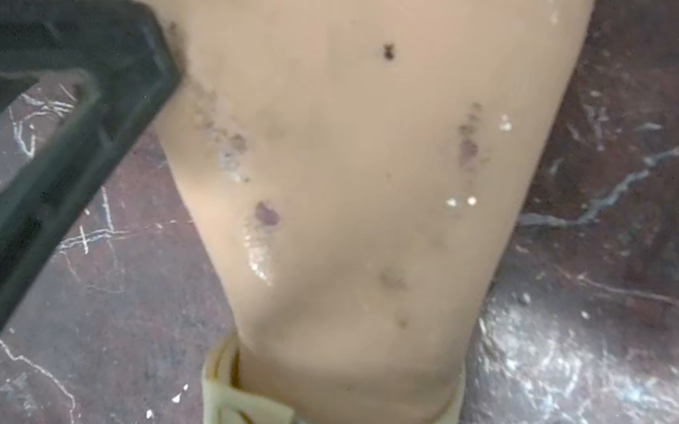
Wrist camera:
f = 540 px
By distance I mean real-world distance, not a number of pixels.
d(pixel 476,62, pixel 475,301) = 4 cm.
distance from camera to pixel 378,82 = 10 cm.
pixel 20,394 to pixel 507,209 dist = 21 cm.
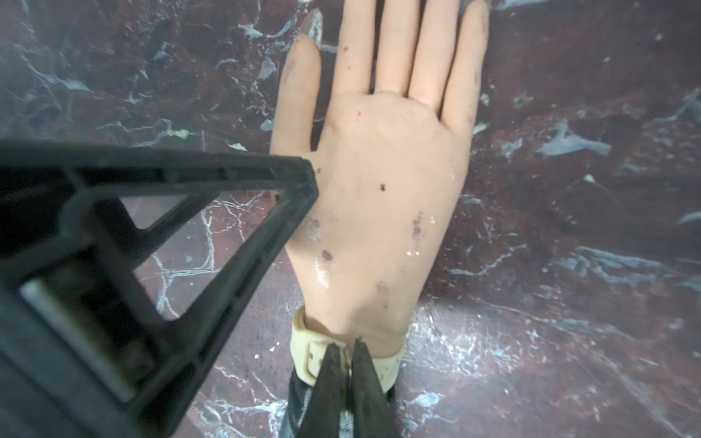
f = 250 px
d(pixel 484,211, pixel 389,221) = 6 cm.
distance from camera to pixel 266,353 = 17 cm.
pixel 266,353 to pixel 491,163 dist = 18 cm.
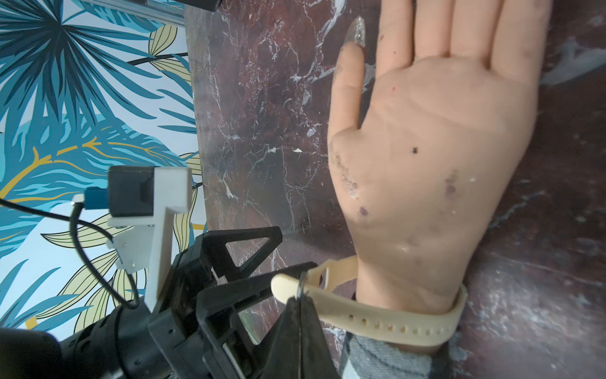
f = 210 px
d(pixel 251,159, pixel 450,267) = 28 cm.
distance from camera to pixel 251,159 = 32 cm.
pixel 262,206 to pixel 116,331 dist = 19 cm.
